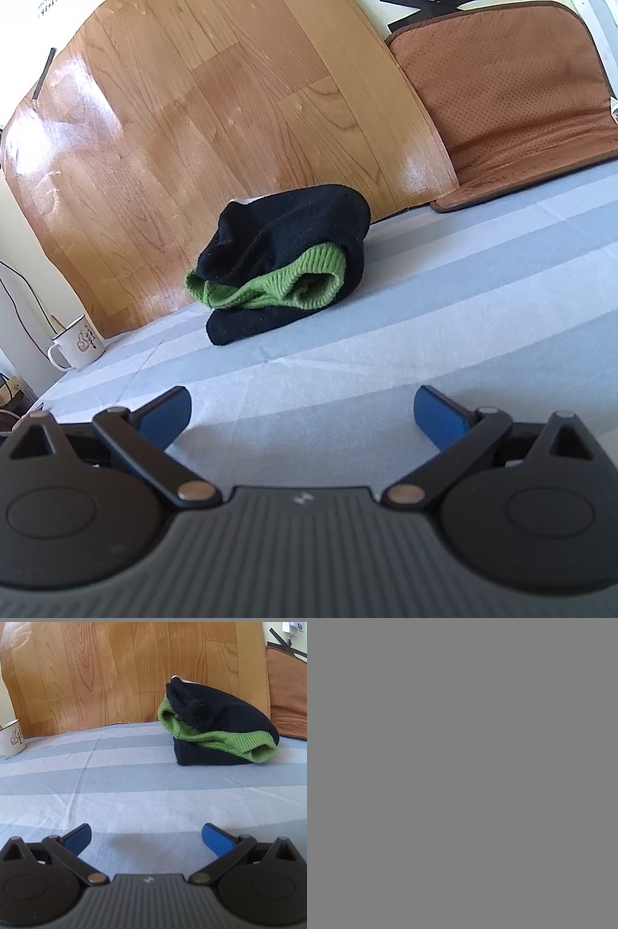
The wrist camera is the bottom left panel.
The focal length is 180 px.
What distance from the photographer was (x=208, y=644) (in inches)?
12.88

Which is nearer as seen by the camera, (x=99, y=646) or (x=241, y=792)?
(x=241, y=792)

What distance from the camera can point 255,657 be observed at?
32.7cm

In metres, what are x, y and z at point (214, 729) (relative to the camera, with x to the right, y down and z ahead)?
(0.086, -0.065, 0.234)

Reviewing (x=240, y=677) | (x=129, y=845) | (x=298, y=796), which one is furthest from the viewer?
(x=240, y=677)

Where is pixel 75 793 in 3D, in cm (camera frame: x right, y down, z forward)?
(-10.0, 2.2, 21.1)

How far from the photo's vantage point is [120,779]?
228 millimetres

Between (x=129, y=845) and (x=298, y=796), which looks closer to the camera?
(x=129, y=845)

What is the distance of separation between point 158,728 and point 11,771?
1.105 ft

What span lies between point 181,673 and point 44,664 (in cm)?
36.1

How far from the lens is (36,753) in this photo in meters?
0.339

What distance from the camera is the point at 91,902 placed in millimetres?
44

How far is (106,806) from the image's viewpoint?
188 millimetres

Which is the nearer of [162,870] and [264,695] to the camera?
[162,870]

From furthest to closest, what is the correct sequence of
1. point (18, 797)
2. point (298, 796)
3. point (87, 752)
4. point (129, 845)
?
point (87, 752) → point (18, 797) → point (298, 796) → point (129, 845)

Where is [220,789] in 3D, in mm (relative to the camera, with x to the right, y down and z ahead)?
(79, 16, 197)

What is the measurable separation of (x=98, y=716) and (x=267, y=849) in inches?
17.85

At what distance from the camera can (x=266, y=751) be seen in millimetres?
217

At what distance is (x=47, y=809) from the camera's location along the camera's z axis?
18.8cm

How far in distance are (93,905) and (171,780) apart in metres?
0.183

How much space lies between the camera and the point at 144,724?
410mm

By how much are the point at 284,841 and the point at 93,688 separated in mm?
469

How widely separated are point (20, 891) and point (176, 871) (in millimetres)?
112
